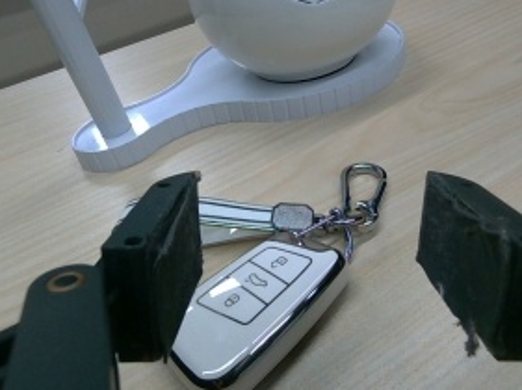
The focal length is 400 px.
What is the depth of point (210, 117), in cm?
26.2
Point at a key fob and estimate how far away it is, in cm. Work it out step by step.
Location: (261, 303)
Edge pixels: (215, 275), (291, 346)
Size in the image = √((291 − 215)² + (346 − 275)²) = 104 px
Physical size ≈ 3.7 cm
Depth = focal length × physical size / size in the image = 400 × 3.7 / 104 = 14.2 cm
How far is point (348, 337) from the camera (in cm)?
13.4
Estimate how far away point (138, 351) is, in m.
0.072
